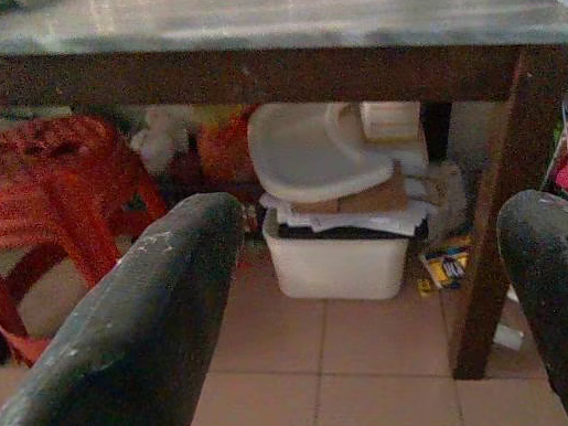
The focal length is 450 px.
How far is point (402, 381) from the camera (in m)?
0.906
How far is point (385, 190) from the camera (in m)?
0.980
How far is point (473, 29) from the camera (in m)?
0.460
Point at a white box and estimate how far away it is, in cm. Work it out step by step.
Position in the image: (313, 268)
Edges: (270, 251), (401, 279)
Apparent size = sqrt((401 - 270)^2 + (279 - 251)^2) = 134 px
Actual size ≈ 30.3 cm
Distance from the camera = focal length * actual size / apparent size = 450 * 30.3 / 134 = 101.8 cm
